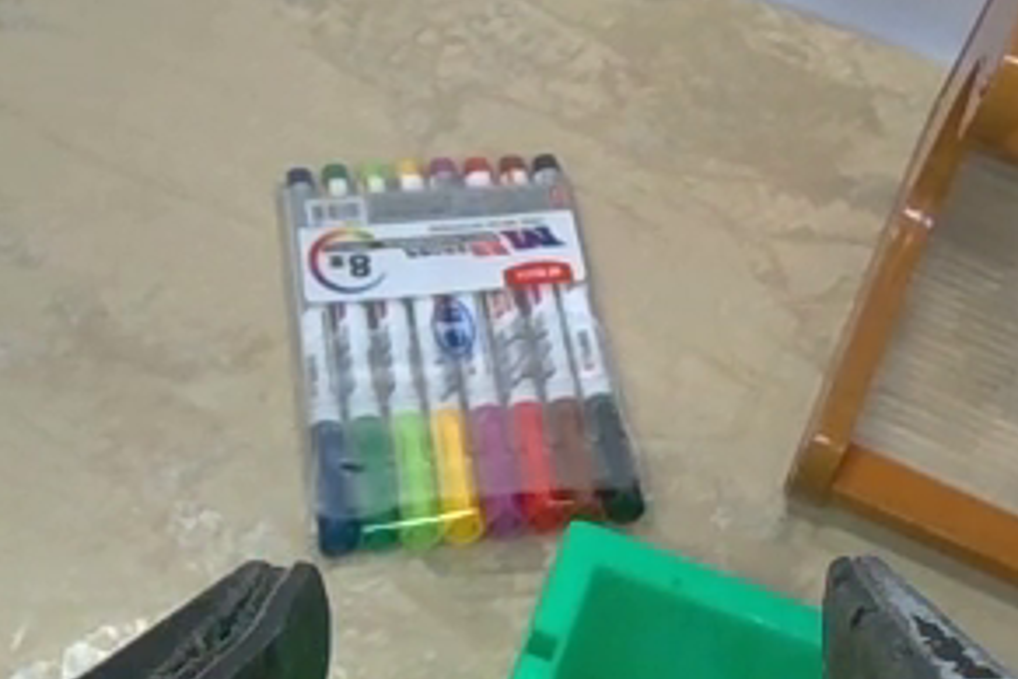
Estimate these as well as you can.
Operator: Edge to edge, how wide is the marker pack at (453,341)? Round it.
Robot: Best guess: 10 cm.
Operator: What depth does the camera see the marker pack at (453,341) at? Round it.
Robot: 48 cm.
